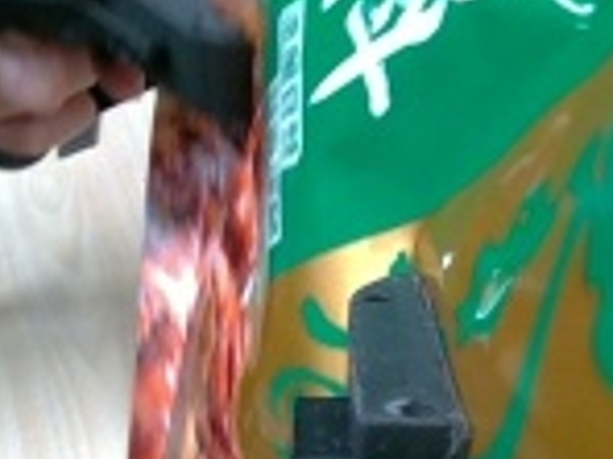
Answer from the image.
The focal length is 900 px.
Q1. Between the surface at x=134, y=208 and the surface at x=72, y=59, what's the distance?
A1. 15.8 cm.

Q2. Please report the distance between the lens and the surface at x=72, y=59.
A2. 25.2 cm.

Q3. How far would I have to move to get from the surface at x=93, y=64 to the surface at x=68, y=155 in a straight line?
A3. 22.2 cm.

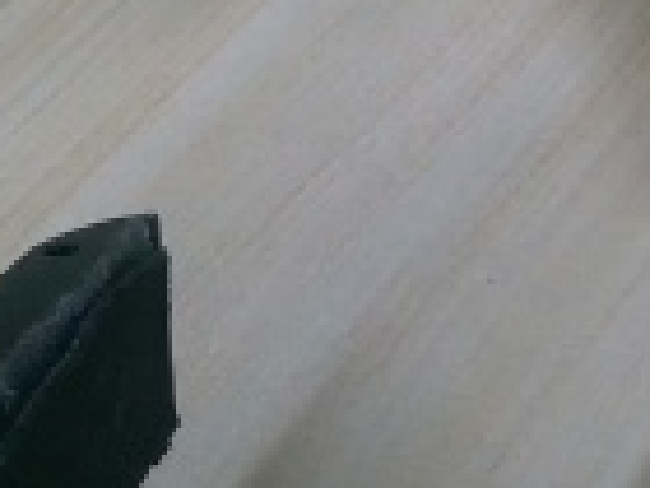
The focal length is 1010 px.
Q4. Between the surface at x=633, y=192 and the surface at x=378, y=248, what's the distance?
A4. 3.7 cm.

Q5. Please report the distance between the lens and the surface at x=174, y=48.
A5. 15.5 cm.

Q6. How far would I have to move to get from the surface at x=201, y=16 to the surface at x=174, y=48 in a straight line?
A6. 0.7 cm.

